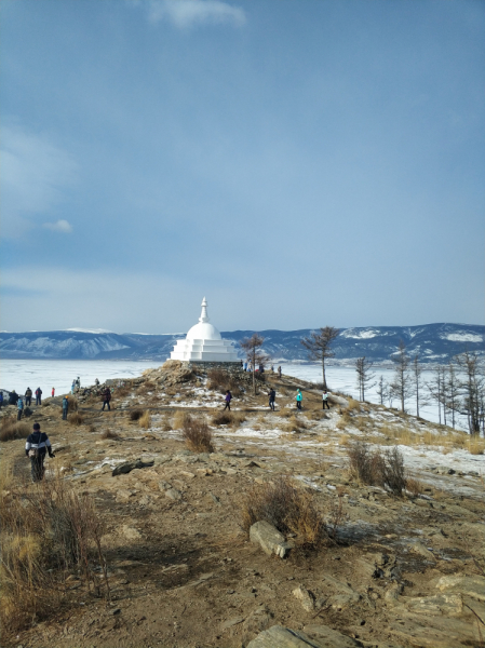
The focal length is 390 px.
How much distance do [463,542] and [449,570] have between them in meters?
1.27

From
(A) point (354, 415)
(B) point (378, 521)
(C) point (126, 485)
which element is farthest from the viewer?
(A) point (354, 415)

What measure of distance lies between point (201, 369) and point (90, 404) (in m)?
9.99

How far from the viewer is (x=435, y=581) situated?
4.16 metres

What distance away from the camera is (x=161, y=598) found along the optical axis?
148 inches

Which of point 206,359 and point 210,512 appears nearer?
point 210,512

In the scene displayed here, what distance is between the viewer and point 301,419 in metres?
22.7

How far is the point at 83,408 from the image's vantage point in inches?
1019

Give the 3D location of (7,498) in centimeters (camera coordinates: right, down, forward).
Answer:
(-328, 243, 541)

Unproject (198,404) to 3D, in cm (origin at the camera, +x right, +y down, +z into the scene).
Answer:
(-312, 567, 2738)

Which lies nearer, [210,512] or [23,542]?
[23,542]

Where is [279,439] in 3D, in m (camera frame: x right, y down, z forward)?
(1.63, 5.11, 17.23)

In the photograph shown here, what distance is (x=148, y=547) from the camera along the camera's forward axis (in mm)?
5184

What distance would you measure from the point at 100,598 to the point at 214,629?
1.18 metres

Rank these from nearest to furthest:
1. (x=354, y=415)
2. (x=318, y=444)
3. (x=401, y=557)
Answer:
(x=401, y=557) → (x=318, y=444) → (x=354, y=415)

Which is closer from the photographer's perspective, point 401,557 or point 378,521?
point 401,557

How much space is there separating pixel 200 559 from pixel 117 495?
3.40 metres

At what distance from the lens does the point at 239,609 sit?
3582 mm

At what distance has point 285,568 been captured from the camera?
14.3ft

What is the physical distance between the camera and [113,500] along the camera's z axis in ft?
23.8

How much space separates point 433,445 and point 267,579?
15.1 meters

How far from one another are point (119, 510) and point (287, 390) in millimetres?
27668

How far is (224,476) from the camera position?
8.66m
